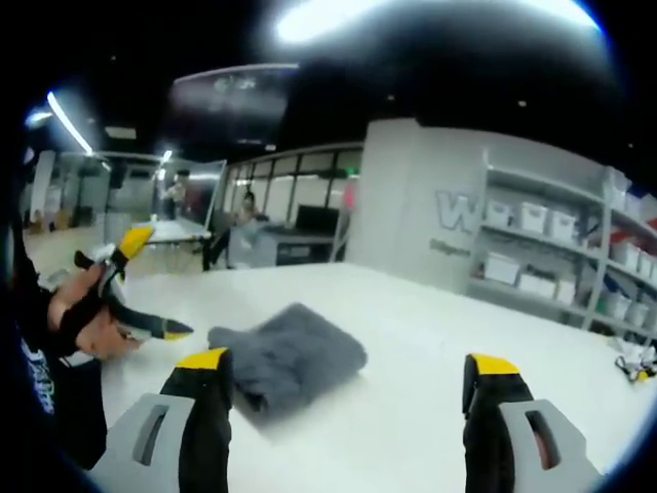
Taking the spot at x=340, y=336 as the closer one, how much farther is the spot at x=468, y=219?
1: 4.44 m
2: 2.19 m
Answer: 2: 2.19 m
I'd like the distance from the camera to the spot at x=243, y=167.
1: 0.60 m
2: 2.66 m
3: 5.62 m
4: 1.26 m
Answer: 3: 5.62 m
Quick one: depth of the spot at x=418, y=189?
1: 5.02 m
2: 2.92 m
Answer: 2: 2.92 m
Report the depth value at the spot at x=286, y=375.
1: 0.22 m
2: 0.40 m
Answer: 1: 0.22 m
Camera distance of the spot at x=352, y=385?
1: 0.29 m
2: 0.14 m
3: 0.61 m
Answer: 1: 0.29 m
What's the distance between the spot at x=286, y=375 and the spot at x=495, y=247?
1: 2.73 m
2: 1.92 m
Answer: 1: 2.73 m
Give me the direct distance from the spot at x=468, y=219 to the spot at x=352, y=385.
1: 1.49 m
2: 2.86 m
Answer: 2: 2.86 m
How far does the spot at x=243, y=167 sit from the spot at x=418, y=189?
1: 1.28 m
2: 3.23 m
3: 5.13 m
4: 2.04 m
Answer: 3: 5.13 m
